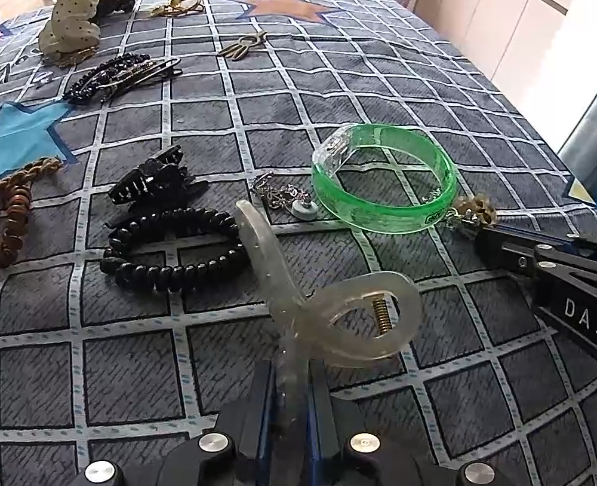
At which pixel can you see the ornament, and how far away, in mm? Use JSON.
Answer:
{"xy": [476, 211], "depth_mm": 184}

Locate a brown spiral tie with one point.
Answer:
(0, 208)

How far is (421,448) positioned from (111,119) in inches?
9.62

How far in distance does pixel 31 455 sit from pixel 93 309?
2.56 inches

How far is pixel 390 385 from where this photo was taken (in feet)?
0.43

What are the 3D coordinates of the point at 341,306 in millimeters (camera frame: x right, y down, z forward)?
(14, 21, 120)

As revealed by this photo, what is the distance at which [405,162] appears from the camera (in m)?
0.22

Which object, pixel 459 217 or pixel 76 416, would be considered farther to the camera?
pixel 459 217

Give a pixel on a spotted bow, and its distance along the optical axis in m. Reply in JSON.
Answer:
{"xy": [71, 23], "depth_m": 0.253}

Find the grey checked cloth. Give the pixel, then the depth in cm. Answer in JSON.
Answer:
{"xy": [377, 65], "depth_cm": 30.1}

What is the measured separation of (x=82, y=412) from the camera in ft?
0.35

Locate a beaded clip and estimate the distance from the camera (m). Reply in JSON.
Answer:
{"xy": [114, 76], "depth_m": 0.226}

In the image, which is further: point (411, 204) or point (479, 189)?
point (479, 189)

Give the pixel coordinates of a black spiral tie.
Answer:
(174,250)

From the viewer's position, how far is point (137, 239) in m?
0.15

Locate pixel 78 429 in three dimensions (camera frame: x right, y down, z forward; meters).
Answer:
(-0.079, 0.065, 0.102)

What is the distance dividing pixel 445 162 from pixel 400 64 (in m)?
0.18

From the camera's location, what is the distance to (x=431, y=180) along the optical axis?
21.0cm

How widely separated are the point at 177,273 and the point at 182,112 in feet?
0.41

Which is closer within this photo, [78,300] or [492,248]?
[78,300]

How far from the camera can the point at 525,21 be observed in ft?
3.63

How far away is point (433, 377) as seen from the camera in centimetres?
13.6

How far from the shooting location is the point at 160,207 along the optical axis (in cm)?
16.3
